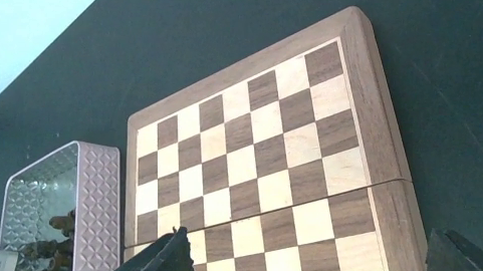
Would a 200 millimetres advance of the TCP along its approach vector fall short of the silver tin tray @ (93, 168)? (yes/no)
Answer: Yes.
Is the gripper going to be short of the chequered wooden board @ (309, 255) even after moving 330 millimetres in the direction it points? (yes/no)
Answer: No.
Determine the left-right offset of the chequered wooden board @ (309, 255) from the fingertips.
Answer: Seen from the wrist camera, the chequered wooden board @ (309, 255) is offset from the fingertips by 3 millimetres to the right.
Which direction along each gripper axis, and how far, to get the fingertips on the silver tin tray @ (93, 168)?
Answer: The fingertips will meet the silver tin tray @ (93, 168) after a gripper-frame move of 237 millimetres to the left, 172 millimetres down and 293 millimetres forward.
